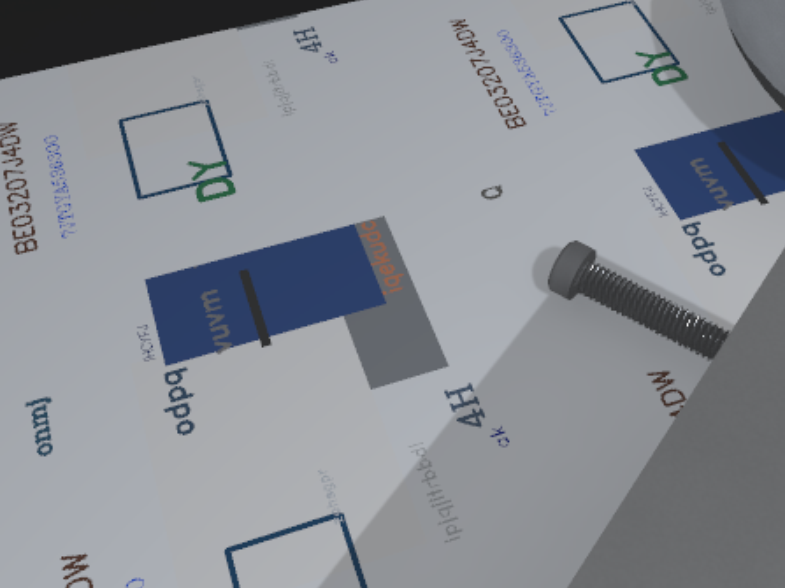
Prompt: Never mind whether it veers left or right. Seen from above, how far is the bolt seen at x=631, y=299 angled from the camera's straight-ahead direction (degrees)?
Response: ~52 deg

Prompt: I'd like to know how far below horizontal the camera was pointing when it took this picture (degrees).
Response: ~53 deg

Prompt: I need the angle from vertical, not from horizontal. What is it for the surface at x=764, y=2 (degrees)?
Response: ~46 deg

